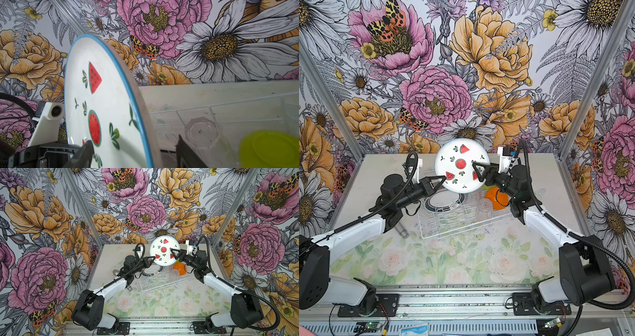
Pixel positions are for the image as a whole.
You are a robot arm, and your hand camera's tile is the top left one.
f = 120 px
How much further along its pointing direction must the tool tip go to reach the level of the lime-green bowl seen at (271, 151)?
~2.3 in

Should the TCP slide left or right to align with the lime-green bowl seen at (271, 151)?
right

